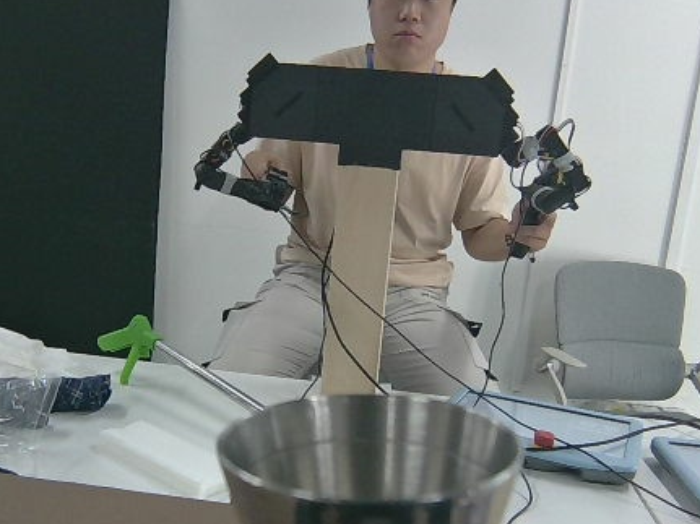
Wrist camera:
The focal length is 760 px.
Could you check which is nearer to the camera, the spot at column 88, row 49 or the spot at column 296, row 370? the spot at column 296, row 370
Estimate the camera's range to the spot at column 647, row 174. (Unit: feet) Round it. 8 ft
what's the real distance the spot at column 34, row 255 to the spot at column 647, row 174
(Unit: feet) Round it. 7 ft
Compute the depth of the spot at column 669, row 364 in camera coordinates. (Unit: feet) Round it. 8 ft
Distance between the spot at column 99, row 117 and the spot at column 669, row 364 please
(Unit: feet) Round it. 6 ft
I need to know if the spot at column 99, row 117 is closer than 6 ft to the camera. no
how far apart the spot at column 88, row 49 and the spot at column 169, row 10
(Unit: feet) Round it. 1 ft
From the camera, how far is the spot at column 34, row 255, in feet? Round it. 8 ft
